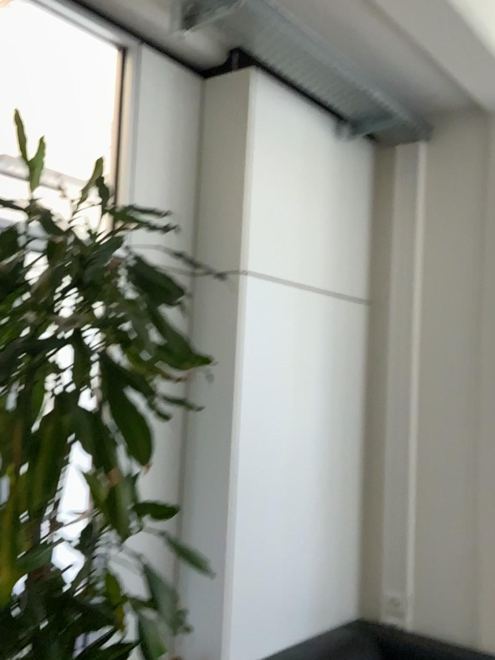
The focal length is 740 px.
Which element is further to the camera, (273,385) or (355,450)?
(355,450)

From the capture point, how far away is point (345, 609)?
3494mm

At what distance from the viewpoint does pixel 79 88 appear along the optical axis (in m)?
4.30

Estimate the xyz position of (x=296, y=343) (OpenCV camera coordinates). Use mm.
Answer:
(218, 59, 3241)

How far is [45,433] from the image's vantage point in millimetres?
1536

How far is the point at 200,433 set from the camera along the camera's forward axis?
2.86 m

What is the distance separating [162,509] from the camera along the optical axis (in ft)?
5.39

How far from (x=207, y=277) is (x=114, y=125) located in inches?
26.4

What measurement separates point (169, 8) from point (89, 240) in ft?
3.70

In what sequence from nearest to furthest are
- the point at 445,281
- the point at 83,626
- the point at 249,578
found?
the point at 83,626 → the point at 249,578 → the point at 445,281

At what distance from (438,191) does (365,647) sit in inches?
82.6

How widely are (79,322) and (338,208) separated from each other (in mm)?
2134

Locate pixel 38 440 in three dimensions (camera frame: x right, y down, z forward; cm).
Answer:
(-44, 23, 155)

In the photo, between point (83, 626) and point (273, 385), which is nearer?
point (83, 626)

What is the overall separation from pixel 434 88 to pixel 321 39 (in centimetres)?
63

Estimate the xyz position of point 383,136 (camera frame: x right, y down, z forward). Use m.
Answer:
(0.67, -0.95, 3.61)

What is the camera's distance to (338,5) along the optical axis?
255 centimetres

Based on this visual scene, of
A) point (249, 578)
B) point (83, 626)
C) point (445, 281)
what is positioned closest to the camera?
point (83, 626)

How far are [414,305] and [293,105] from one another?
1.12 meters

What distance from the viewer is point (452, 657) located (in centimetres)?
304

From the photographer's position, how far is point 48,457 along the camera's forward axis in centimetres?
162

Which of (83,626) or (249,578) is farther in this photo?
(249,578)

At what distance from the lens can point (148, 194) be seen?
2.83m
